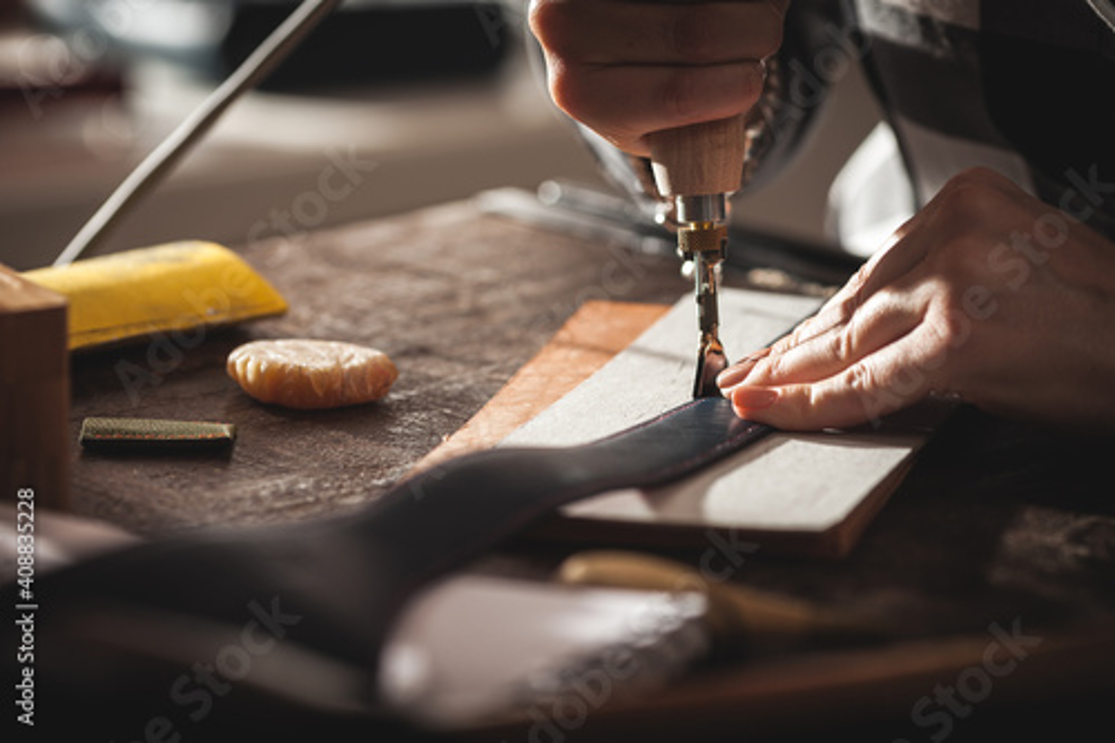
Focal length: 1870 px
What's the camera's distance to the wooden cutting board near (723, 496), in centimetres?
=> 59.0
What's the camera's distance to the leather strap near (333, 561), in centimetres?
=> 52.9
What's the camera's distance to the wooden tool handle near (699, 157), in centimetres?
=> 66.1
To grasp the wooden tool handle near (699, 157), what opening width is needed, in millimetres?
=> 34
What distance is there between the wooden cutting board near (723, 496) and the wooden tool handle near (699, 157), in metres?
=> 0.135
